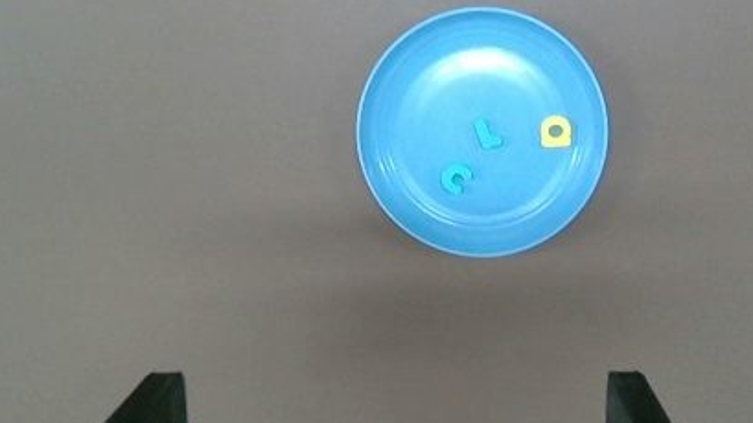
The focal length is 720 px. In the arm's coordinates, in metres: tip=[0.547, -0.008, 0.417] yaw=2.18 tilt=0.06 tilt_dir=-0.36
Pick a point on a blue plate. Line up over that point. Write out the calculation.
Blue plate: at (481, 118)
Spot straight below the gripper: (458, 131)
Error right in the picture ≈ 0.018 m
Error up in the picture ≈ 0.010 m
Picture right, in the arm's axes = (cos(yaw), sin(yaw)) = (cos(2.18), sin(2.18)) = (-0.572, 0.820)
Picture up, in the arm's axes = (-sin(yaw), cos(yaw)) = (-0.820, -0.572)
Move = error right * picture right + error up * picture up = 0.018 * (-0.572, 0.820) + 0.010 * (-0.820, -0.572) = (-0.018, 0.009) m
Goal = tip + move = (0.547, -0.008) + (-0.018, 0.009) = (0.529, 0.001) m
Distance to move = sqrt((-0.018)^2 + 0.009^2) = 0.02012 m
Lined up before the move (within 0.02 m)? 0.02012 >= 0.02, so no
